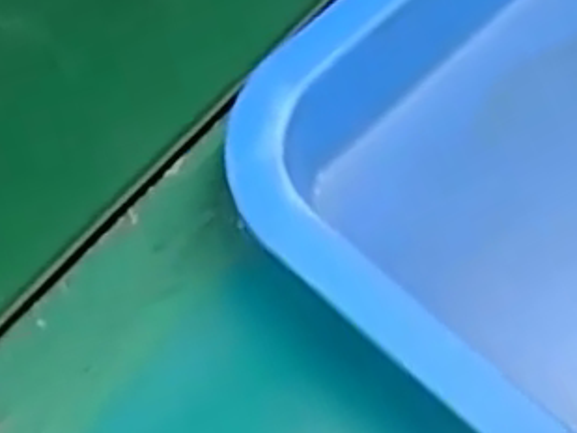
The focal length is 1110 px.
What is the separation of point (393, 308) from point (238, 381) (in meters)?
0.059

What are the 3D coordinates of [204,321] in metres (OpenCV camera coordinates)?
(-0.026, 0.032, 0.338)

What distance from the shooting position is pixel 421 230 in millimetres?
349

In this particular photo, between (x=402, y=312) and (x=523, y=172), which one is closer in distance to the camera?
(x=402, y=312)

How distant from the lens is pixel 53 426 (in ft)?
1.049

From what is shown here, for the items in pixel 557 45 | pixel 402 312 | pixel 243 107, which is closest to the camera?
pixel 402 312

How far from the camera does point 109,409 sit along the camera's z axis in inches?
12.77

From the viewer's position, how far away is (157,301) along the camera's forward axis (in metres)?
0.341

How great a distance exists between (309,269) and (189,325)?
5.2 cm

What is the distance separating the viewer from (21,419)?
0.320 metres

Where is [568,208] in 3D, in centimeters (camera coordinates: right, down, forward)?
(8.7, -0.3, 35.1)

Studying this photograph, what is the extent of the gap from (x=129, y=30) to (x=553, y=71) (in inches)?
5.88

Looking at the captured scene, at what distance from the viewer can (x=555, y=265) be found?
343mm

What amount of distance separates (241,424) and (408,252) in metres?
0.074

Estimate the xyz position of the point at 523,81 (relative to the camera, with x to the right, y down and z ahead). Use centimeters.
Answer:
(7.8, -4.5, 37.2)

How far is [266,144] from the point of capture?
0.321m

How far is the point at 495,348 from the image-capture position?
334 millimetres

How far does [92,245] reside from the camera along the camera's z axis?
1.148 feet

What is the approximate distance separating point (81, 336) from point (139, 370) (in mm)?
21

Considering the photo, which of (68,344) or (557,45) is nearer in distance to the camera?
(68,344)

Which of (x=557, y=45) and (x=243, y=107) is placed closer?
(x=243, y=107)

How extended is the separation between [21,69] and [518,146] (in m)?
0.174

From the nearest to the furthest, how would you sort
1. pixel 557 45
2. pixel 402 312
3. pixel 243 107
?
1. pixel 402 312
2. pixel 243 107
3. pixel 557 45
